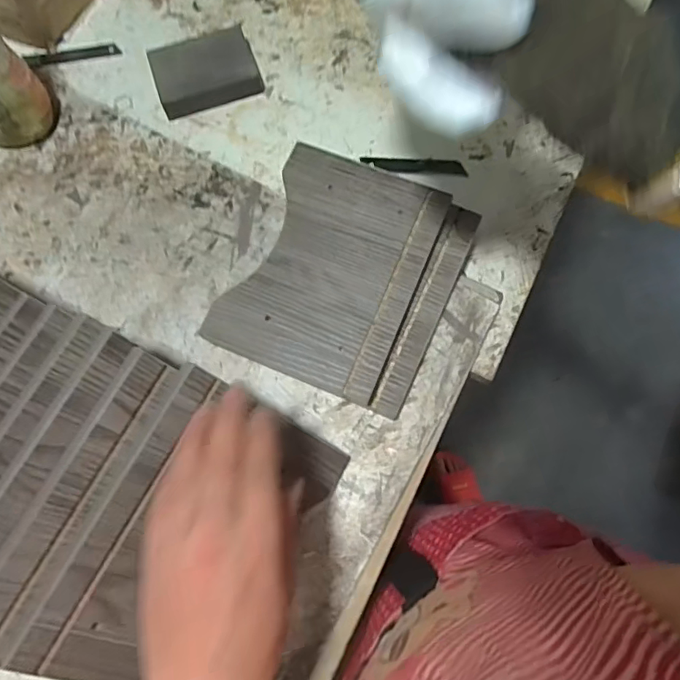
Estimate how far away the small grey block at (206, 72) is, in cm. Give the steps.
Opposite edges: (155, 86), (254, 56)
Real size: about 10.3 cm
Size in the image = sqrt((254 - 155)^2 + (86 - 56)^2) = 103 px
Focal length: about 520 px
Depth = focal length * real size / size in the image = 520 * 10.3 / 103 = 52.0 cm
